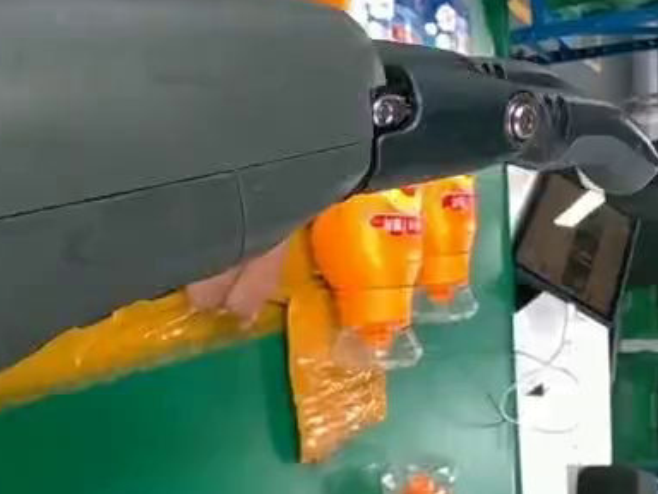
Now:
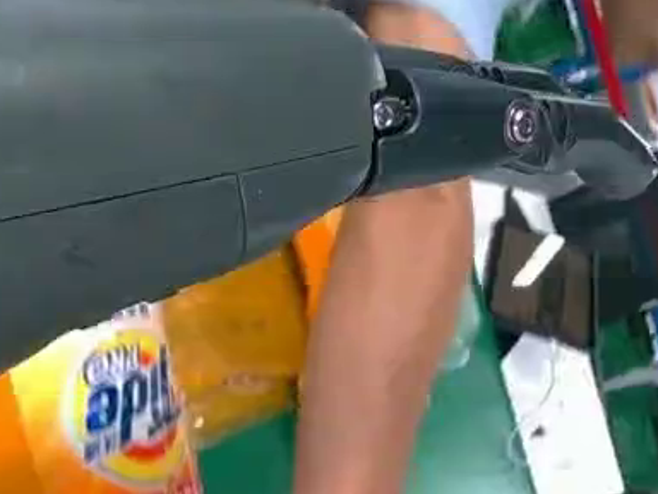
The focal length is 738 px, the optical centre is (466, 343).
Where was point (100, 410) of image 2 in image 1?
hidden
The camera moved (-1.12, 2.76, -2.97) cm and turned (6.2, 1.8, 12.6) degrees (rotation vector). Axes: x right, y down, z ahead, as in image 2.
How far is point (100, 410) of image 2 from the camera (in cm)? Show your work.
In image 1: hidden, so can't triangulate
Estimated depth ≈ 27.8 cm
